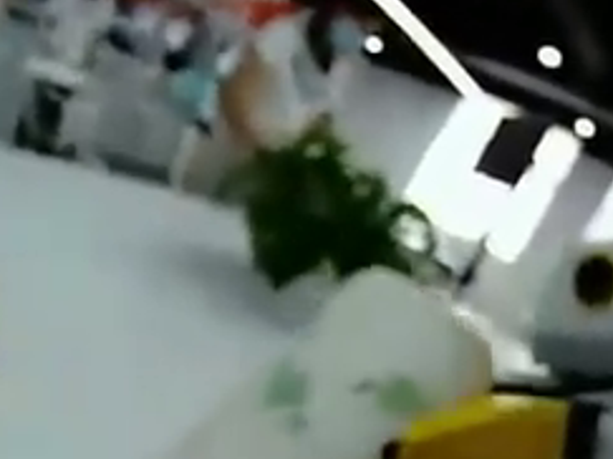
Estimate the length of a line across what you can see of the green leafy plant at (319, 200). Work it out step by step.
Real size: about 24.7 cm
Edges: (243, 208), (391, 194)
Apparent size = sqrt((391 - 243)^2 + (208 - 194)^2) = 149 px
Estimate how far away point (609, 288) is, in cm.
21.6
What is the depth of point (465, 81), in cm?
563.1
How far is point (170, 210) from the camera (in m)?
1.124
